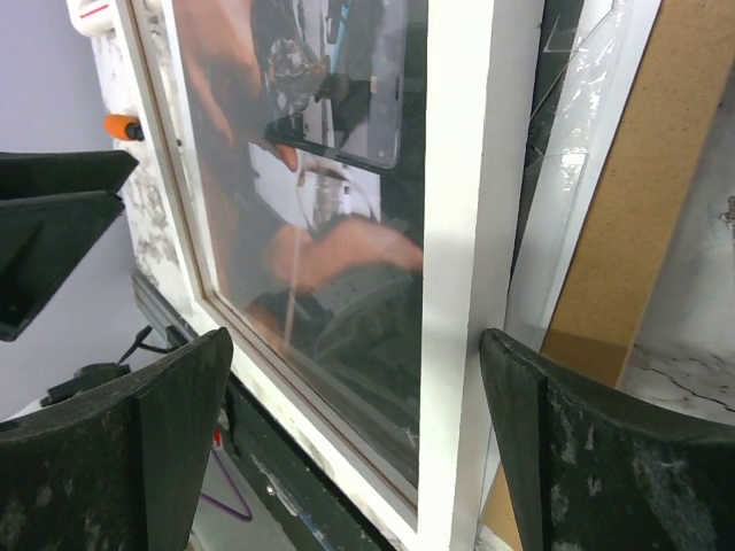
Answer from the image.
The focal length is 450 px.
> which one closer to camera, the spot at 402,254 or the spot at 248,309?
The spot at 402,254.
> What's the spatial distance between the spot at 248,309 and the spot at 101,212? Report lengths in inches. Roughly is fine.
6 inches.
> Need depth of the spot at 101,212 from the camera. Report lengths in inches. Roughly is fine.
9 inches.
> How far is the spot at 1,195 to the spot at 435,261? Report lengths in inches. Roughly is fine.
11 inches.
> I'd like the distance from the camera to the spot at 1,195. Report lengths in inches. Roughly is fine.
11 inches.
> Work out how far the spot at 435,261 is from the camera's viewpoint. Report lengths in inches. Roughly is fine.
6 inches.
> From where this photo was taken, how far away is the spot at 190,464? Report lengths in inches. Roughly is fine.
5 inches.
